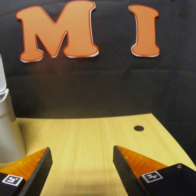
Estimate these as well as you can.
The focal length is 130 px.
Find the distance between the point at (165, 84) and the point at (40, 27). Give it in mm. Straight line: 750 mm.
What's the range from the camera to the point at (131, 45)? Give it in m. Its depth is about 0.545 m.
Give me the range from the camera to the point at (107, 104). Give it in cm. Estimated at 67.1 cm.
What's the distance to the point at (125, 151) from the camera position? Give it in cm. About 13.4 cm.
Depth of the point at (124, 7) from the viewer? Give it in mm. It's roughly 446 mm from the lens.
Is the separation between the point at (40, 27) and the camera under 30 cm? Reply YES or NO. NO.
